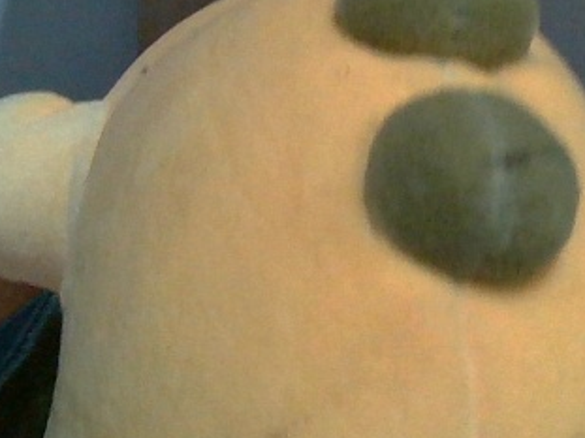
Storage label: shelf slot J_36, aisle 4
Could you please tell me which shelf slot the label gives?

The label gives shelf slot J_36.

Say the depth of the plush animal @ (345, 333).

66 mm.

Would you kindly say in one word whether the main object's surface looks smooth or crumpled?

Smooth

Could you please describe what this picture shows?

It is a blurry close-up of a rounded, tan, soft-looking object, likely a plush toy, with two dark green round patches along a seam and a pale stubby part sticking out on the left.

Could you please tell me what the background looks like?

Dark, bluish and blurry

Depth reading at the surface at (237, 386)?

68 mm.

